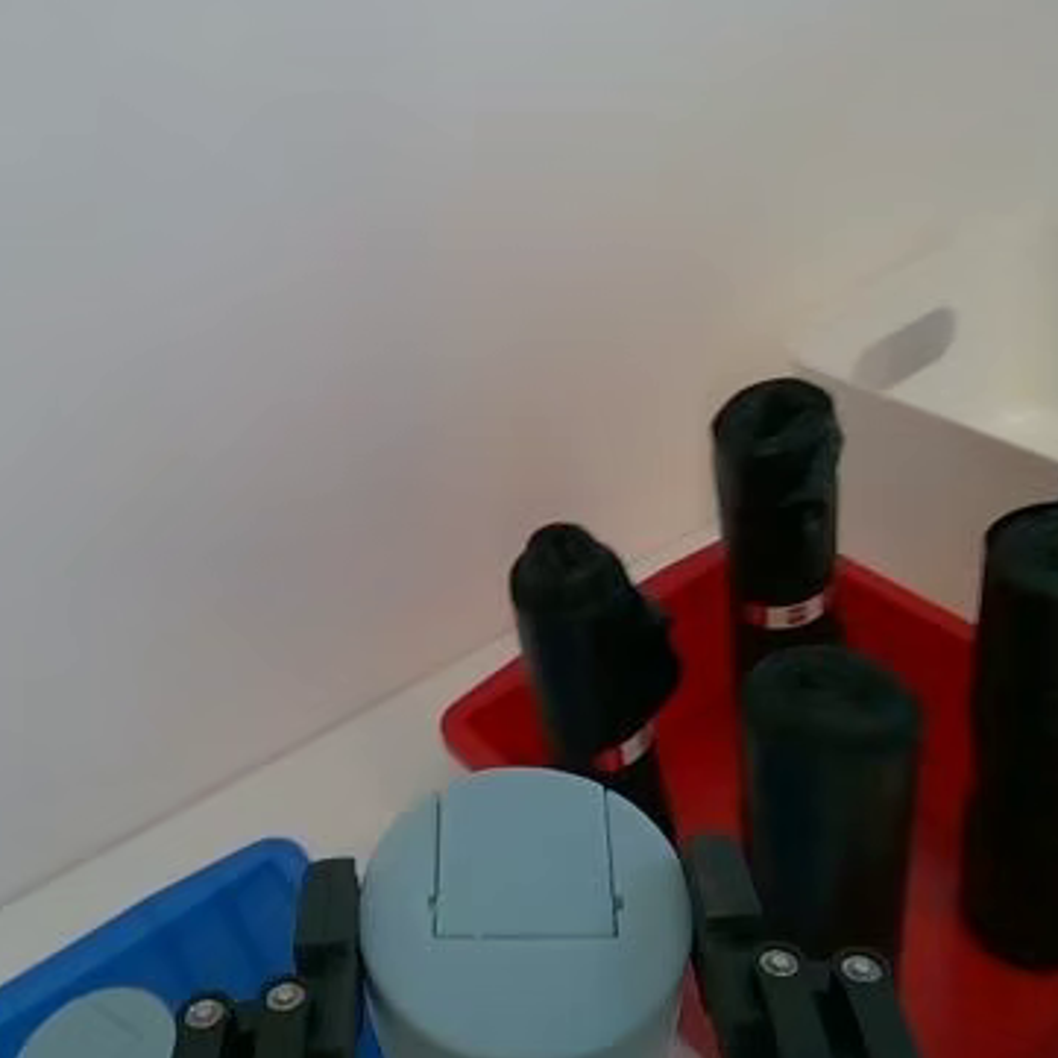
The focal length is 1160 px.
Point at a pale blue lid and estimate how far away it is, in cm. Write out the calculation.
Location: (526, 927)
Edges: (368, 960), (689, 937)
Span in pixels = √((689 - 368)² + (960 - 937)²) = 322 px
Real span ≈ 4.7 cm
Depth = focal length × real span / span in pixels = 1160 × 4.7 / 322 = 16.9 cm
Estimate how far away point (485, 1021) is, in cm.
16.5
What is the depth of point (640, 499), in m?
0.59
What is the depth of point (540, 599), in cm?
34.2
